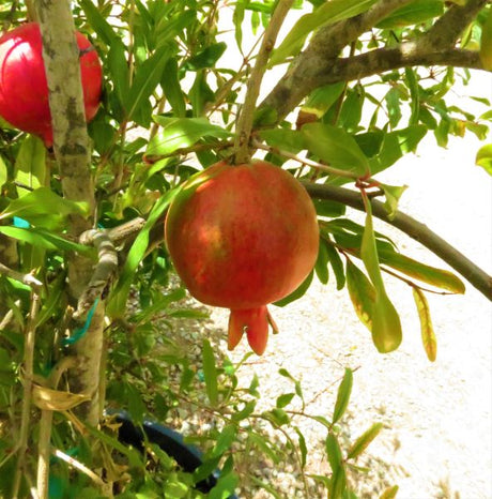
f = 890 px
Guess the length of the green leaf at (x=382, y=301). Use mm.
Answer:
82 millimetres, roughly.
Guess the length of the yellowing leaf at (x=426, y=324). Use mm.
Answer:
48 millimetres, roughly.
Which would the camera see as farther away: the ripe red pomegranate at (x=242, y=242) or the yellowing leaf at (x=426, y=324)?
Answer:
I'd go with the yellowing leaf.
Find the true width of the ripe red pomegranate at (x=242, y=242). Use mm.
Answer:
Approximately 76 millimetres.
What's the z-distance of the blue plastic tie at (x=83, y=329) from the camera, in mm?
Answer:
533 millimetres.
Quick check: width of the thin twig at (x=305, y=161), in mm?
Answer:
I'd say 3 millimetres.
